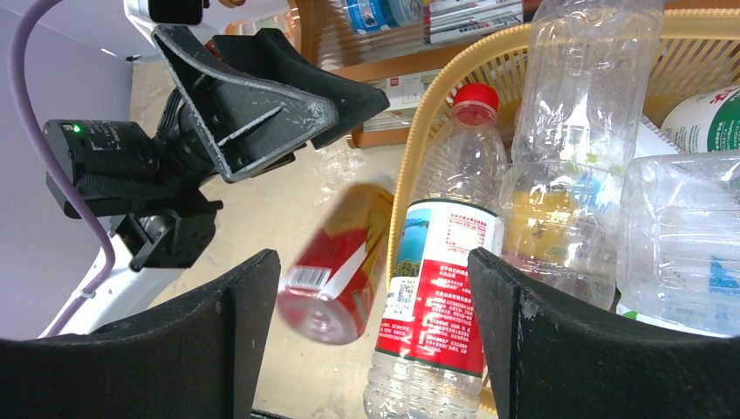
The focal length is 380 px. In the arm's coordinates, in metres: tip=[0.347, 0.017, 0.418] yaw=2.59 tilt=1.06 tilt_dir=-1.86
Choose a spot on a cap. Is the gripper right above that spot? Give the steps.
Cap: at (479, 92)
Where the gripper would land: (425, 255)
Error right in the image ≈ 0.023 m
Error up in the image ≈ 0.113 m
Image right, in the arm's axes = (cos(yaw), sin(yaw)) = (cos(2.59), sin(2.59)) = (-0.852, 0.524)
Image up, in the arm's axes = (-sin(yaw), cos(yaw)) = (-0.524, -0.852)
Move = error right · image right + error up · image up = 0.023 · (-0.852, 0.524) + 0.113 · (-0.524, -0.852) = (-0.079, -0.084) m
New position = tip + move = (0.347, 0.017) + (-0.079, -0.084) = (0.268, -0.067) m
Distance to move = √((-0.079)² + (-0.084)²) = 0.115 m
Lined up (within 0.02 m)? 0.115 ≥ 0.02, so no
